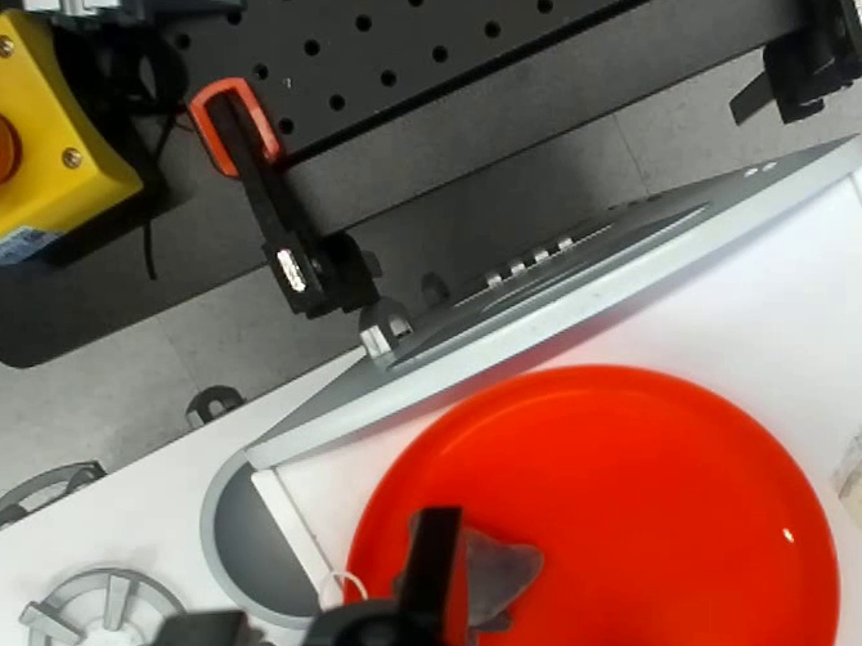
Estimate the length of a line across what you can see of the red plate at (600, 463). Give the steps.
Physical span ≈ 17.2 cm
Opposite edges: (388, 473), (837, 595)
Apparent span = √((837 - 388)² + (595 - 473)²) = 465 px
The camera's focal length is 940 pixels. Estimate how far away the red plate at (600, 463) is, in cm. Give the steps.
Distance from the camera = focal length · physical span / apparent span = 940 · 17.2 / 465 = 34.8 cm
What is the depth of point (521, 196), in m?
1.096
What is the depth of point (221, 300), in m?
1.159
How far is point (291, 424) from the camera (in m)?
0.343
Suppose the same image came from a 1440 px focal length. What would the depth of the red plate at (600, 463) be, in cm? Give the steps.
Distance from the camera = focal length · physical span / apparent span = 1440 · 17.2 / 465 = 53.3 cm
